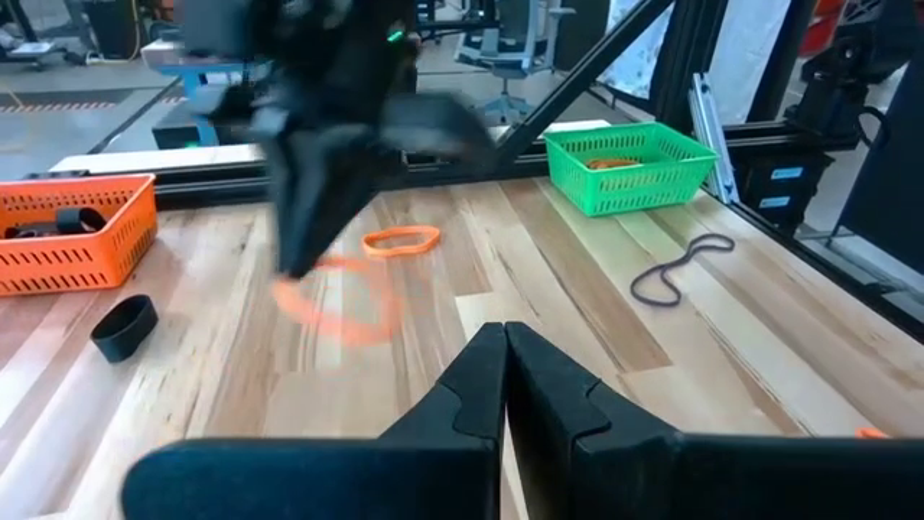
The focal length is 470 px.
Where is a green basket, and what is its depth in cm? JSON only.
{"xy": [656, 182], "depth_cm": 47.0}
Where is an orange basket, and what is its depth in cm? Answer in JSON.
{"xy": [75, 262], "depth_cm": 35.7}
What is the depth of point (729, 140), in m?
0.603
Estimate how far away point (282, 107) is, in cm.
24.0
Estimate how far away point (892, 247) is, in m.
1.881
